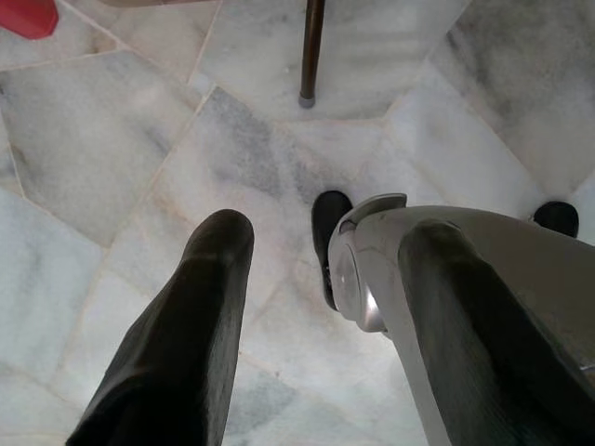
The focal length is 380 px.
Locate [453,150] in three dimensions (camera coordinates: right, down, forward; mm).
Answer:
(246, -114, 599)

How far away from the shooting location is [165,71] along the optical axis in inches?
23.55

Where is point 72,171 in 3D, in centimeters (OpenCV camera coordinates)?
(-38.0, -8.5, 62.4)

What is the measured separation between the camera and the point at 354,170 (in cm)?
60.6

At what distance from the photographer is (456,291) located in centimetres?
7.3

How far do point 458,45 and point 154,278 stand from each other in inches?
24.47

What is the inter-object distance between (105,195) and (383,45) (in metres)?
0.513

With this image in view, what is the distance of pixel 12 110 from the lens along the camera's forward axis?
0.617 metres

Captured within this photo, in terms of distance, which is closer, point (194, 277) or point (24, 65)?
point (194, 277)

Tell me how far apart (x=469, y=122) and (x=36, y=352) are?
0.840 m

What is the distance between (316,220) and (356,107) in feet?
0.626

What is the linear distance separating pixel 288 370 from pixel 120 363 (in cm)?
63.4

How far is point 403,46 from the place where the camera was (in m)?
0.583

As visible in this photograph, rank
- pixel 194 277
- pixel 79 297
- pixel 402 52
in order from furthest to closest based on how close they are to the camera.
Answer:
pixel 79 297
pixel 402 52
pixel 194 277

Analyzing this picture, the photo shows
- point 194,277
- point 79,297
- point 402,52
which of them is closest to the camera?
point 194,277

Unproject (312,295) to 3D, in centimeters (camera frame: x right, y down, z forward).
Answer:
(2.2, 12.4, 63.0)

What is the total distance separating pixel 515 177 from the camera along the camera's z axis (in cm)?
60.0

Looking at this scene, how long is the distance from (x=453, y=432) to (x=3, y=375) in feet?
2.809

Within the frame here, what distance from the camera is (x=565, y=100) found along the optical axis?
58.4 cm

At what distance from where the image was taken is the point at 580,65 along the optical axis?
1.892 ft

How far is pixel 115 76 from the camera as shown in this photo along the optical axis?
0.603 meters

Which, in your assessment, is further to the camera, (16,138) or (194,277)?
(16,138)

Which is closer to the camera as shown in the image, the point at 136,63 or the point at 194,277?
the point at 194,277
